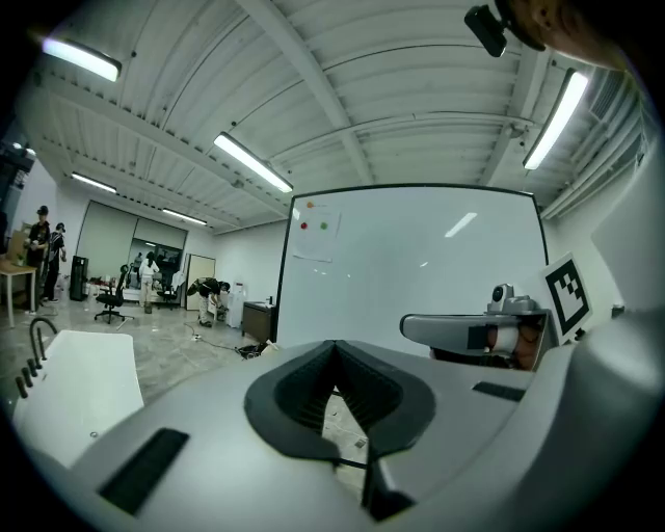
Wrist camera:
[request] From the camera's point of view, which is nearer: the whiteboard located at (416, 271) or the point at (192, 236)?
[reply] the whiteboard located at (416, 271)
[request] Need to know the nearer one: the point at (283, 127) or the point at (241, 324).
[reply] the point at (283, 127)
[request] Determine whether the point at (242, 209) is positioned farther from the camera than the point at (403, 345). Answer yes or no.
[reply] yes
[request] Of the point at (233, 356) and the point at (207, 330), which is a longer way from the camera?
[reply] the point at (207, 330)
